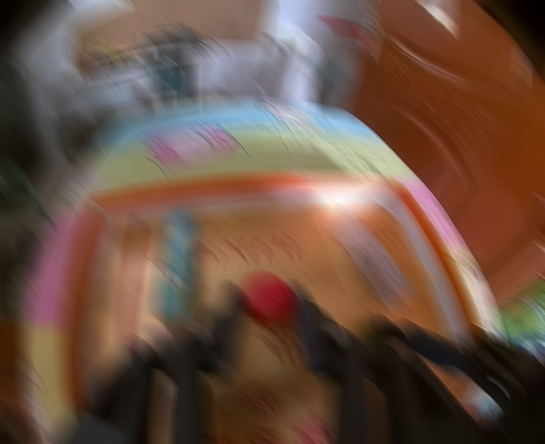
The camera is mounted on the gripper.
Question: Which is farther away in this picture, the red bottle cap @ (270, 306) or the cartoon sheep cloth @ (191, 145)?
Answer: the cartoon sheep cloth

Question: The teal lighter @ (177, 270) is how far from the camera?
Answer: 122 millimetres

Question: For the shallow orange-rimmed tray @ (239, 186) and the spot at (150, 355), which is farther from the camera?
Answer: the shallow orange-rimmed tray @ (239, 186)

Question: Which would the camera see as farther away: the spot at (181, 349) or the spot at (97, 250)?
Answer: the spot at (97, 250)

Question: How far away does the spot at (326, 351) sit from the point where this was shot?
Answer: 71 millimetres

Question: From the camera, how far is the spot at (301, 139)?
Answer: 277 millimetres

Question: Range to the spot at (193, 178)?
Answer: 202 millimetres

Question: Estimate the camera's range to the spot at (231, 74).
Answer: 1328 millimetres

